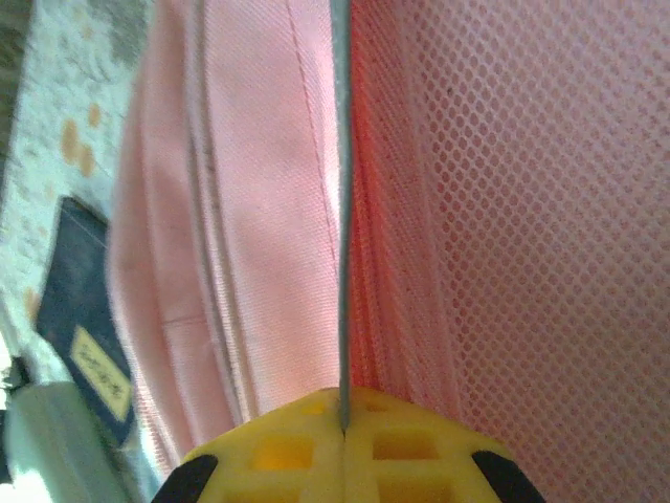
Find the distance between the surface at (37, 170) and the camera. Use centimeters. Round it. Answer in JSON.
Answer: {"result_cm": 41}
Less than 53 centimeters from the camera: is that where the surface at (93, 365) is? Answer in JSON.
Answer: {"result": true}
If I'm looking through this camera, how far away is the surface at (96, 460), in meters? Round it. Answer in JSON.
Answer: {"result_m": 0.32}
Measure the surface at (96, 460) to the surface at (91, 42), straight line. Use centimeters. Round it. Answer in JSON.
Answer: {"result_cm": 33}
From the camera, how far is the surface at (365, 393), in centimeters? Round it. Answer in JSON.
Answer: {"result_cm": 9}
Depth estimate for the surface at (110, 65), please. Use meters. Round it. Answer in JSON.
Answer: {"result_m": 0.31}
